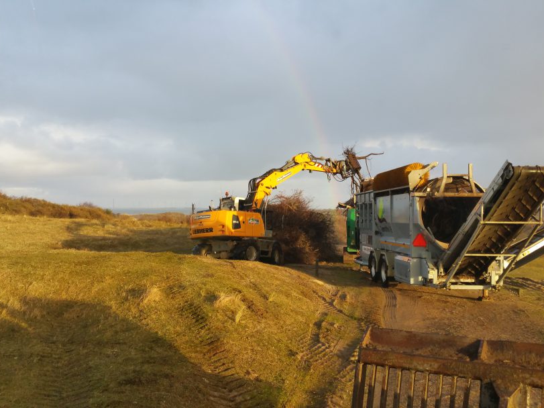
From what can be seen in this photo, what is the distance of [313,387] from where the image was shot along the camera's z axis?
5.71 m

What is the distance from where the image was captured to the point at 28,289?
8.74m

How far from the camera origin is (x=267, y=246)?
19480mm

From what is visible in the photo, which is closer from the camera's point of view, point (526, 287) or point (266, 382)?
point (266, 382)

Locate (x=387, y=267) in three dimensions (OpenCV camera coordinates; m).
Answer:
(3.53, 1.96, 13.66)

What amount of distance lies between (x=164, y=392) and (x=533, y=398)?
4.42 metres

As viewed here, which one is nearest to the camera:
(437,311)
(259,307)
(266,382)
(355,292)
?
(266,382)

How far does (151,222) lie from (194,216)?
2285 cm

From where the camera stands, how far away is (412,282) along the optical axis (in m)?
11.4

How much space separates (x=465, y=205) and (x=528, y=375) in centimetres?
922

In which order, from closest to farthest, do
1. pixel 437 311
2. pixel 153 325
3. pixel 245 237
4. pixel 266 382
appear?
pixel 266 382 → pixel 153 325 → pixel 437 311 → pixel 245 237

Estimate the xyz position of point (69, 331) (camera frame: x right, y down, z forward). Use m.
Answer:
(-3.52, 2.22, 7.26)

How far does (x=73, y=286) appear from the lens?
9203 mm

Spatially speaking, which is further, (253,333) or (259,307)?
(259,307)

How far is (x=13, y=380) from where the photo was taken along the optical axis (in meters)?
5.11

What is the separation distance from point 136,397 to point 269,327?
3.68 m

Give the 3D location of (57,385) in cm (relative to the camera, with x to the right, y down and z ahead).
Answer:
(-263, 222, 510)

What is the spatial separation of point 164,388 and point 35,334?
345 centimetres

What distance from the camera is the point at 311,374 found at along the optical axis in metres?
6.12

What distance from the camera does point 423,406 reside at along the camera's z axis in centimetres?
392

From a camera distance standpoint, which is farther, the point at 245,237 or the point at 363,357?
the point at 245,237

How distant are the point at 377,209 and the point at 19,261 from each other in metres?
10.8

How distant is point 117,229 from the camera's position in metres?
30.6
